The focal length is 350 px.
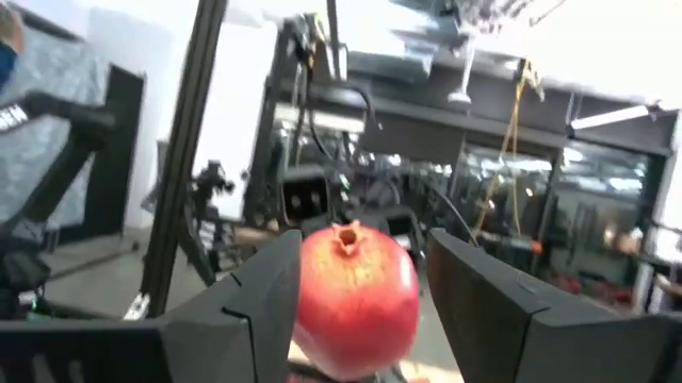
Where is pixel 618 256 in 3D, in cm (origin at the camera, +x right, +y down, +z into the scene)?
(317.1, 77.7, 387.8)

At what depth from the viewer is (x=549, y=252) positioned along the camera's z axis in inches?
154.72

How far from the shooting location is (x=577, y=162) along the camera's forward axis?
3.925 metres

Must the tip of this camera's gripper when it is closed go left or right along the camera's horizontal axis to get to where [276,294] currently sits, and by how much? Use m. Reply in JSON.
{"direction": "left", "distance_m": 0.024}

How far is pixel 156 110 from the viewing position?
3.712 meters

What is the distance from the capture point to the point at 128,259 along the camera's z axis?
307.6cm

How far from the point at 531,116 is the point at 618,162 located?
1.151 m

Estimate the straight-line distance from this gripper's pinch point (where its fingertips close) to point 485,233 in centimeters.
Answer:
416.0

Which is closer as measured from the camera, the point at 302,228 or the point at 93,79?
the point at 302,228

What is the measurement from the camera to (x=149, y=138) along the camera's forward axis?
3.712 meters

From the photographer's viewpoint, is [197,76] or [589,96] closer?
[197,76]

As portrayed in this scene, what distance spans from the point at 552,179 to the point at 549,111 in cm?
77.4

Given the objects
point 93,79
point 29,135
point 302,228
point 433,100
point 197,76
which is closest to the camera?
point 302,228

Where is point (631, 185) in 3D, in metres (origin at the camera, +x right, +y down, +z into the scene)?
(3.340, -0.032, 3.906)

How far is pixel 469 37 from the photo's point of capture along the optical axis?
9.980 ft

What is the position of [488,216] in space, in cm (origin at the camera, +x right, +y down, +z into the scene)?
(168.7, 31.5, 388.7)

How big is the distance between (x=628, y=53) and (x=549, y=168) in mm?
1285

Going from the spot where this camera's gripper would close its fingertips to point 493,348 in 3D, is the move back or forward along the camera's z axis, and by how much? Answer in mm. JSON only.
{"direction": "back", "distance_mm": 39}

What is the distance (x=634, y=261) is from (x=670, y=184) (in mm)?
959

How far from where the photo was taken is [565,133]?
3.899 m

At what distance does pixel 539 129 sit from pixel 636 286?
6.256ft

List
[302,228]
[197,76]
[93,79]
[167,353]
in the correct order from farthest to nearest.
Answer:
[93,79]
[197,76]
[302,228]
[167,353]

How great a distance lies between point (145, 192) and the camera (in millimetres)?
3758

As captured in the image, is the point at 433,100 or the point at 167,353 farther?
the point at 433,100

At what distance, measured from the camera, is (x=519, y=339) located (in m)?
0.062

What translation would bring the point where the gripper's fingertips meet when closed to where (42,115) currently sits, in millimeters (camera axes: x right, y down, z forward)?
(-508, -141, 465)

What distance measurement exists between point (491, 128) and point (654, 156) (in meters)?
1.903
